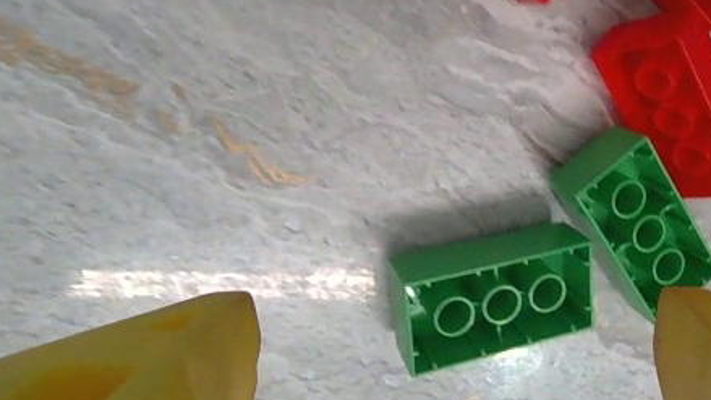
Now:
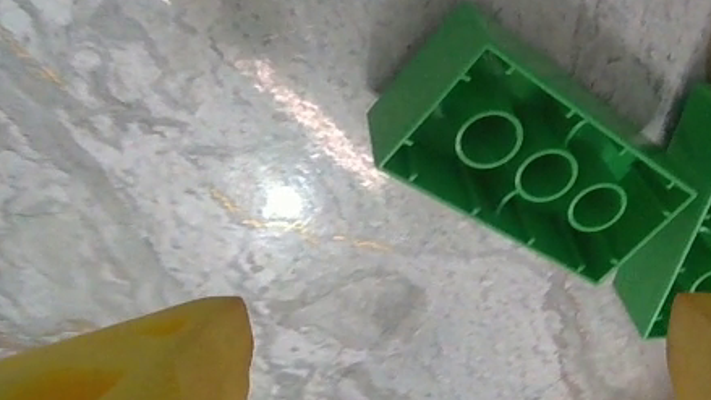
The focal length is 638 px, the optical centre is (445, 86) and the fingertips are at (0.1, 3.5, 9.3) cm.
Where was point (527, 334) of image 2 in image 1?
[616, 368]
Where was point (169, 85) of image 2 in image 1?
out of view
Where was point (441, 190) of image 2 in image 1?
[457, 357]
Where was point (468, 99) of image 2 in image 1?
[428, 307]
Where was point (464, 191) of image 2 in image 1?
[471, 346]
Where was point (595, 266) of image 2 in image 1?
[583, 316]
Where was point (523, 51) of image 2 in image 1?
[437, 256]
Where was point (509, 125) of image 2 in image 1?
[456, 302]
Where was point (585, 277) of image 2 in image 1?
[579, 330]
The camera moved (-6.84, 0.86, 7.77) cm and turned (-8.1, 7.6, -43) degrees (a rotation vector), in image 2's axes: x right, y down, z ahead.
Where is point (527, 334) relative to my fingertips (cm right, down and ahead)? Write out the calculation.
Match in image 1: (616, 368)
Lens distortion: small
Corrected for the turn = (616, 368) rotated by (8.1, -7.6, 43) degrees = (338, 280)
Parallax in x = 338 - 527 = -189 px
Pixels from centre = 338 - 445 = -107 px
Depth = (focal length * move right - pixels from centre * move ahead) / parallax = (638 * (-6.84) - (-107) * 7.77) / (-189) = (-4363.92 - (-831.39)) / (-189) = -3532.53 / (-189) = 18.7 cm
Right of the camera = (x - centre x) * depth / focal length = (527 - 445) * 18.7 / 638 = 2.4 cm
Down from the camera = (y - centre y) * depth / focal length = (334 - 86) * 18.7 / 638 = 7.3 cm
Offset = (right, down, depth) - fingertips = (2.4, 7.3, 18.7) - (0.1, 3.5, 9.3) = (2.3, 3.8, 9.4) cm
Is that point where the fingertips would close? no
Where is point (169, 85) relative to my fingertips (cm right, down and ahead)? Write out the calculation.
Match in image 1: out of view, so can't triangulate
Estimated depth ~ 12.5 cm
Right of the camera = (x - centre x) * depth / focal length = (169 - 445) * 12.5 / 638 = -5.4 cm
Down from the camera = (y - centre y) * depth / focal length = (85 - 86) * 12.5 / 638 = 0.0 cm
Offset = (right, down, depth) - fingertips = (-5.4, 0.0, 12.5) - (0.1, 3.5, 9.3) = (-5.5, -3.5, 3.2) cm
Is that point where the fingertips would close? no
